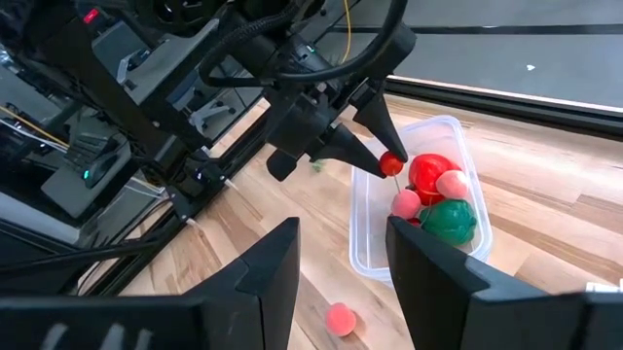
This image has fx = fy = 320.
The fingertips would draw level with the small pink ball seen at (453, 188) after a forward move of 19.5 centimeters.
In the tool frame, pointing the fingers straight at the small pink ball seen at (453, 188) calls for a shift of 12.3 centimeters to the right and 6.6 centimeters down.
